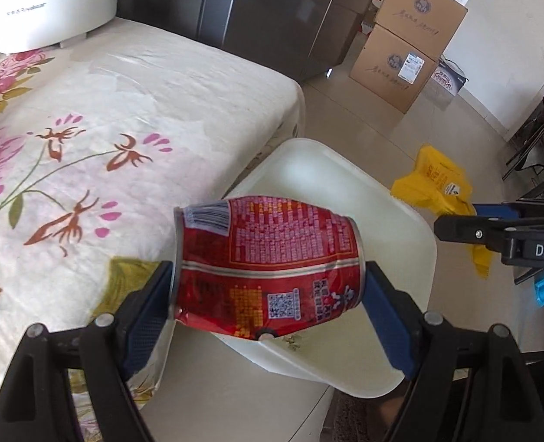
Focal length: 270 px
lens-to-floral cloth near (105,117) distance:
17 centimeters
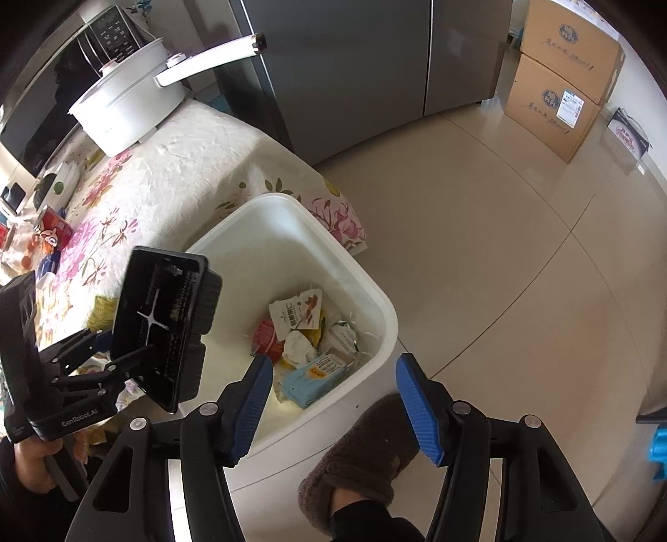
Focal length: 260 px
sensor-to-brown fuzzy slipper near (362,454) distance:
34 centimeters
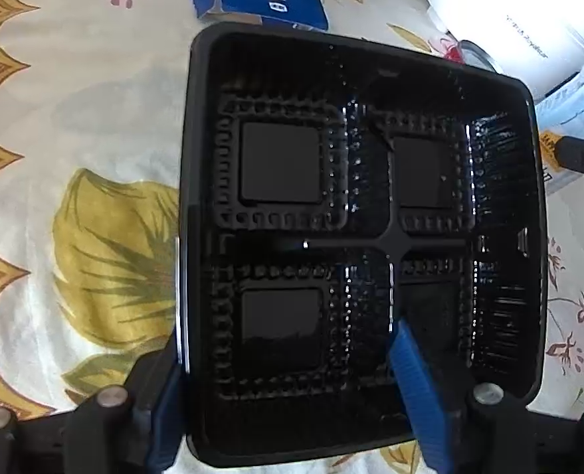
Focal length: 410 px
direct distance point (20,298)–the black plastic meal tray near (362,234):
14 centimeters
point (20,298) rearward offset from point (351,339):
2 centimeters
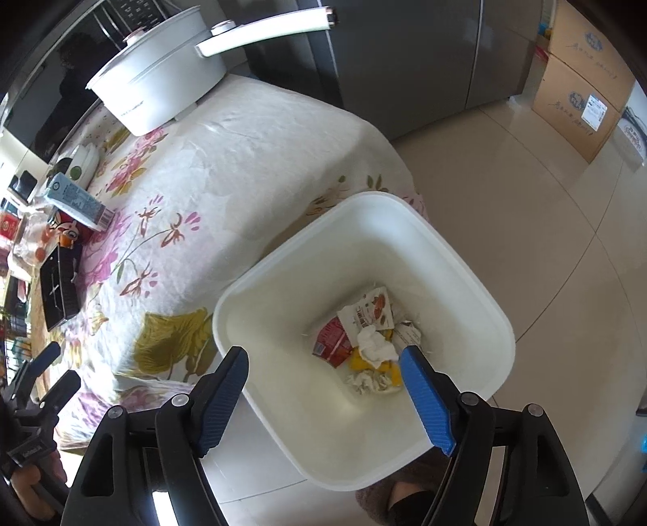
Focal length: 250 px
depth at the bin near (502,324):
17 centimeters
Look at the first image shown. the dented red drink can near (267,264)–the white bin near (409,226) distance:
26 centimeters
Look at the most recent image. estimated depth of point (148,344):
19 centimeters
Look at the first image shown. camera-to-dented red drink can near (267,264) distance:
10 centimeters
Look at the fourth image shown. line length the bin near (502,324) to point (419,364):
14 centimeters
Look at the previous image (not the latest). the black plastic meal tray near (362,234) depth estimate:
12 centimeters
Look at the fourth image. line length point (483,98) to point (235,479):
122 centimeters
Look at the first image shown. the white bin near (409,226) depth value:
30 centimeters
